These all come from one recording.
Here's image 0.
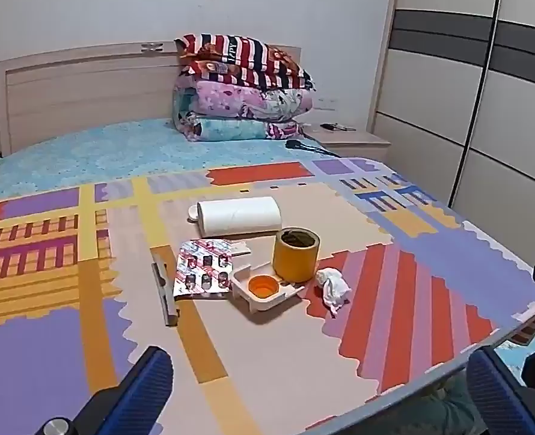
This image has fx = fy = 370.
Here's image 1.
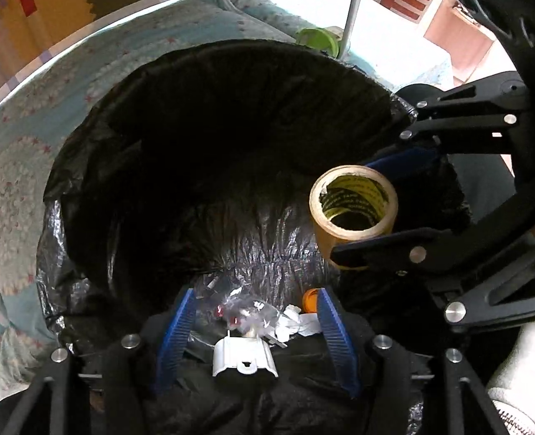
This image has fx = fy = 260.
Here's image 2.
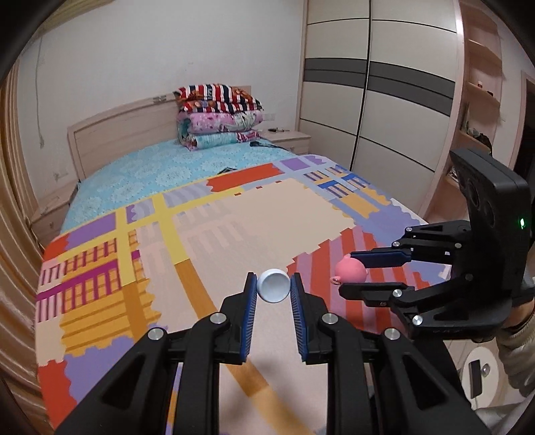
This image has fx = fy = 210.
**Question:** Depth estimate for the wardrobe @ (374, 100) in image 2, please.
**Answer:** ~1409 millimetres

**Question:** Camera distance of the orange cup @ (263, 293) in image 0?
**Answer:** ~358 millimetres

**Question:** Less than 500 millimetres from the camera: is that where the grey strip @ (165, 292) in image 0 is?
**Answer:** yep

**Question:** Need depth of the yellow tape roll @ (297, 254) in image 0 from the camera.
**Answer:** ~372 millimetres

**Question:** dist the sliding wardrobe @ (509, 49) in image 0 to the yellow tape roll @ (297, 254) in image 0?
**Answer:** ~1923 millimetres

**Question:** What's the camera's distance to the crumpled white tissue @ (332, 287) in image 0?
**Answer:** ~358 millimetres

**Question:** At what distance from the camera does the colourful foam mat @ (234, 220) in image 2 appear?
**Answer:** ~345 millimetres

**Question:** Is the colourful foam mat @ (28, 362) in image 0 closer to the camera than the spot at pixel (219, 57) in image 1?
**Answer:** nope

